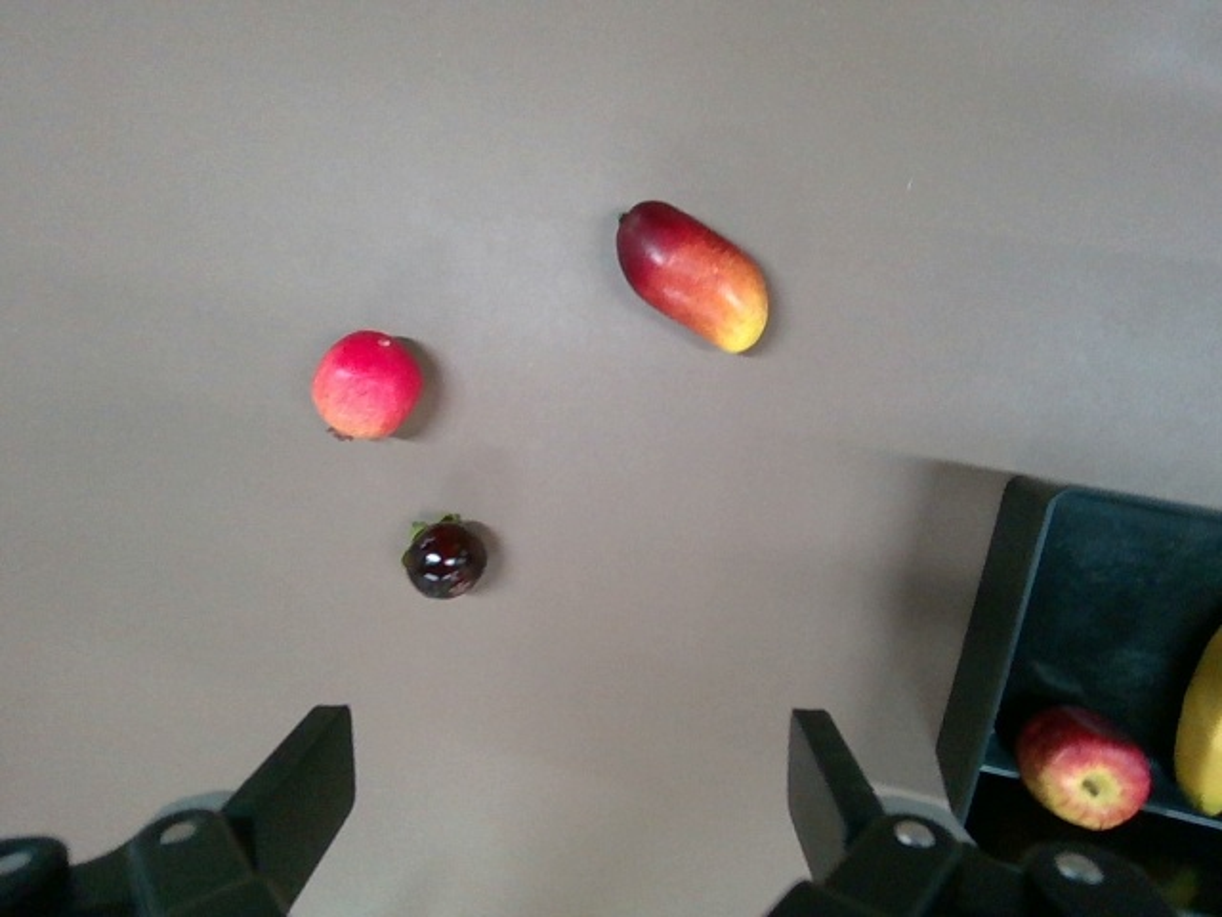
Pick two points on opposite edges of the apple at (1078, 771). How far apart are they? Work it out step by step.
Real size: about 6.9 cm
Edges: (1048, 807), (1116, 727)
Size in pixels = sqrt((1116 - 1048)^2 + (807 - 727)^2) = 105 px
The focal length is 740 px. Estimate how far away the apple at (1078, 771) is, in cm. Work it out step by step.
Distance from the camera = focal length * real size / size in pixels = 740 * 6.9 / 105 = 48.6 cm
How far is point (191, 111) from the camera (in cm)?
58.7
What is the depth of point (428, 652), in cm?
62.3
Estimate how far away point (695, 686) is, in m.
0.582
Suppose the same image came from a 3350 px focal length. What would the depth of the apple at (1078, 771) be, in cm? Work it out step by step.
Distance from the camera = focal length * real size / size in pixels = 3350 * 6.9 / 105 = 220.1 cm
